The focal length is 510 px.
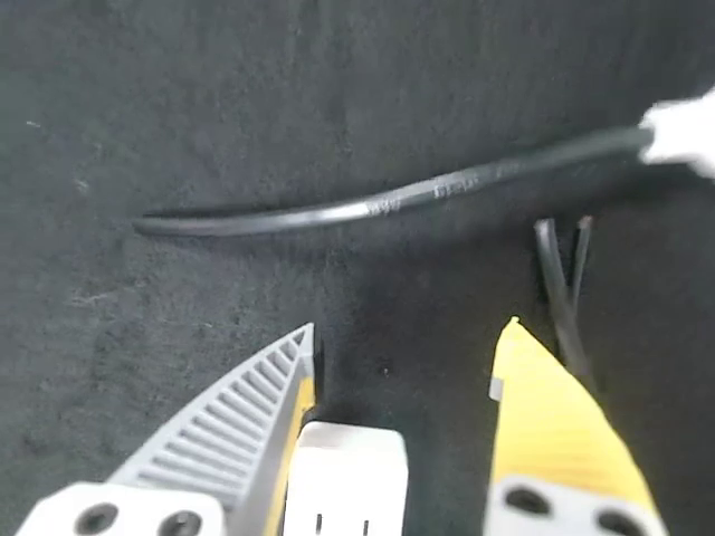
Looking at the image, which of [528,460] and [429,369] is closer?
[528,460]

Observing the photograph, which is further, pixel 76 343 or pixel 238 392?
pixel 76 343

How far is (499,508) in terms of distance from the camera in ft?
0.221

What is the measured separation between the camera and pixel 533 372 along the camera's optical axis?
0.098m

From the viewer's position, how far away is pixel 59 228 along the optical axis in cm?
13.4

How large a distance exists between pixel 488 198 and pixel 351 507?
8.4 cm

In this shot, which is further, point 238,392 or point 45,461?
point 45,461

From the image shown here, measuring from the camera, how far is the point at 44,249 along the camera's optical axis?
0.442 feet

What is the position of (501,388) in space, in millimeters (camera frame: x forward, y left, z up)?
(98, -30, -24)

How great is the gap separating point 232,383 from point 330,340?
0.130ft

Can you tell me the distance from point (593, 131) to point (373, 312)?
2.86 inches

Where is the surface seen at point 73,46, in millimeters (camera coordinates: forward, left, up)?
(126, 68, 54)

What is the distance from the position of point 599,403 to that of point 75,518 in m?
0.128

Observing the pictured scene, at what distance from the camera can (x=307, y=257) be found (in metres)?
0.135

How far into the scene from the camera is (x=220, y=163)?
13.1 centimetres

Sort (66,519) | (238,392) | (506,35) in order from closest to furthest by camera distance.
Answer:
(66,519) < (238,392) < (506,35)

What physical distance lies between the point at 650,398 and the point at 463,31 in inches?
4.32

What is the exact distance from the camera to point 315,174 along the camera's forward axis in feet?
0.430

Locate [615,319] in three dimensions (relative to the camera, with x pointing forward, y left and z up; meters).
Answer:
(0.137, -0.072, -0.016)

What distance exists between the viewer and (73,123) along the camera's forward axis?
5.10 inches

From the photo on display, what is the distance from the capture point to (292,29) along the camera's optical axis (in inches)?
4.94

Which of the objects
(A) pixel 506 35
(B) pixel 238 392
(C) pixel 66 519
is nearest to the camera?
(C) pixel 66 519

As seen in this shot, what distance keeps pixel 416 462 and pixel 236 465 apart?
0.074m
